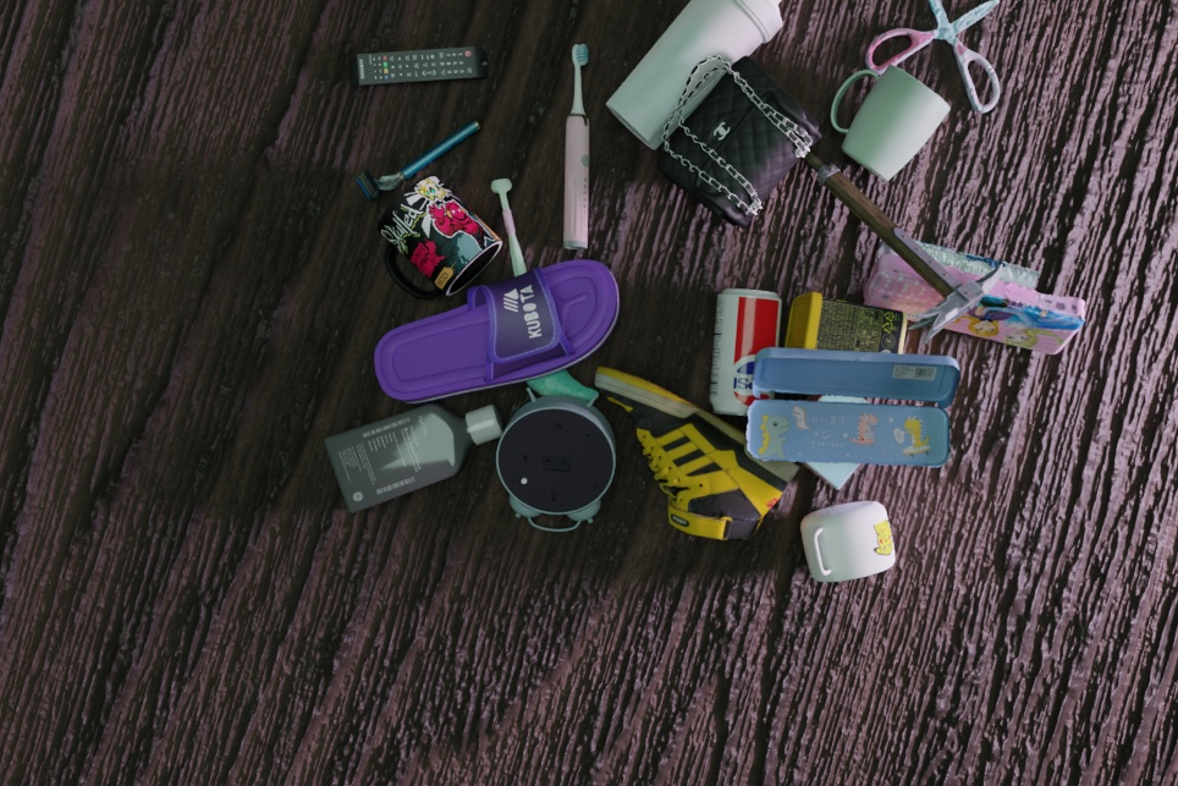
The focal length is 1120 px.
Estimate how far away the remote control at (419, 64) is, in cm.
120.7
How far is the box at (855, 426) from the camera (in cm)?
113.1
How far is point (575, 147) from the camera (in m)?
1.200
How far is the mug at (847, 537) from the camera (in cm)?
118.6
